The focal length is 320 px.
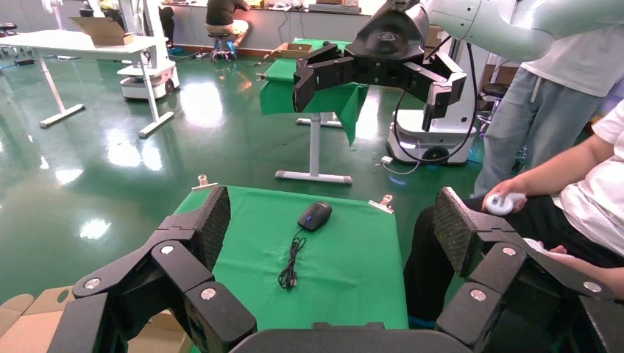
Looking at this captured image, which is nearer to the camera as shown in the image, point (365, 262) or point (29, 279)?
point (365, 262)

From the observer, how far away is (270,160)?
2.033 meters

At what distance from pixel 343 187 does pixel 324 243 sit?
1133 millimetres

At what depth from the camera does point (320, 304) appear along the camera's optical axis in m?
0.603

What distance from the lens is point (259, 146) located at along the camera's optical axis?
85.54 inches

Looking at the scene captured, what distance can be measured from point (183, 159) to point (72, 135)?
2.893ft

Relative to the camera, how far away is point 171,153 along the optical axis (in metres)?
2.050

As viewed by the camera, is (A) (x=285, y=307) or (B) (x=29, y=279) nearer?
(A) (x=285, y=307)

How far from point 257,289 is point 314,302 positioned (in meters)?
0.115

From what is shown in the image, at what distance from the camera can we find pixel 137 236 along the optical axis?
1.427m

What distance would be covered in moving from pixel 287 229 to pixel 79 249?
110.7 cm

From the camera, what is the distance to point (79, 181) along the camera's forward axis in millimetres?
1751

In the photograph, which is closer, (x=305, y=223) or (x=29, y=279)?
(x=305, y=223)

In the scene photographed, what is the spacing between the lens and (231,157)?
204.3cm

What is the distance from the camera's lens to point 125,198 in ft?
5.420

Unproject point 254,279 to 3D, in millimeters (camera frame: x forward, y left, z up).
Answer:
(642, 118, -200)

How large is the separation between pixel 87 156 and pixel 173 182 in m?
0.662

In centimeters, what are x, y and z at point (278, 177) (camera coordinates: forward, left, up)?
(186.7, 19.9, 1.6)

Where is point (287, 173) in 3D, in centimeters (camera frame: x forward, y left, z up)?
(186.1, 14.7, 4.2)

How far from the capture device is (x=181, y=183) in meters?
1.782

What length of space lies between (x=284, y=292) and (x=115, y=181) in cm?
156.3
